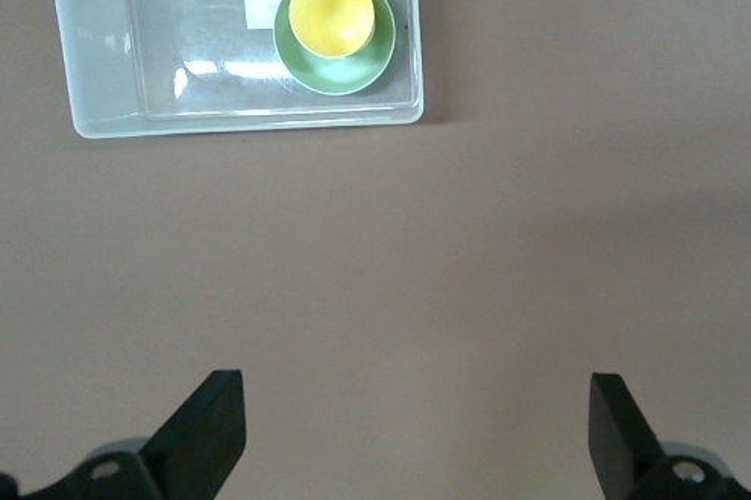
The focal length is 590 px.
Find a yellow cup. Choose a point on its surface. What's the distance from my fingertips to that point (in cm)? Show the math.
Where the fingertips would meet: pixel (416, 408), depth ≈ 16.4 cm
Yellow cup: pixel (333, 9), depth ≈ 55.3 cm
Ahead = object depth − fingertip depth = 55.3 − 16.4 = 38.9 cm
Right of the fingertips ≈ -10.4 cm
Down from the fingertips ≈ -22.9 cm
Total distance = √(ahead² + right² + down²) = √(38.9² + (-10.4)² + (-22.9)²) = 46.3 cm
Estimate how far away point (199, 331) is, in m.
0.665
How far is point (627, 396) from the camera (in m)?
0.134
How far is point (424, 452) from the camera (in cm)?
68.6
